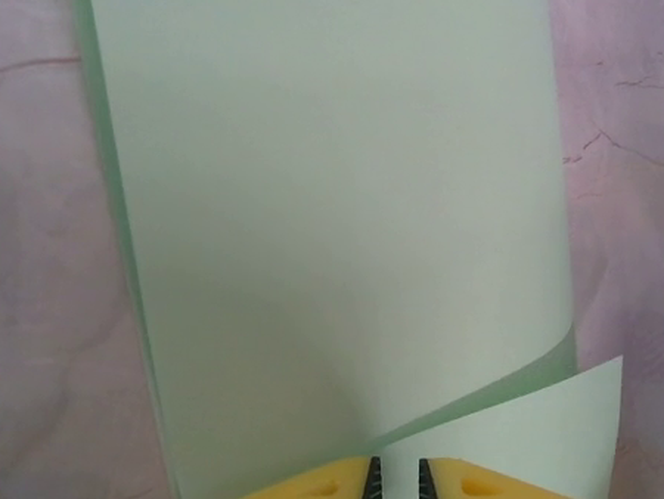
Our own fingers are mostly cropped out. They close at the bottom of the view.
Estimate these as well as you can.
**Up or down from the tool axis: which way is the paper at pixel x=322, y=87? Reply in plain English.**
In the tool frame, the vertical direction toward the paper at pixel x=322, y=87 is up.

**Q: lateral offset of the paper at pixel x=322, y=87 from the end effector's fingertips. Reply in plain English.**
The off-center distance of the paper at pixel x=322, y=87 from the gripper centerline is 1.2 centimetres left.

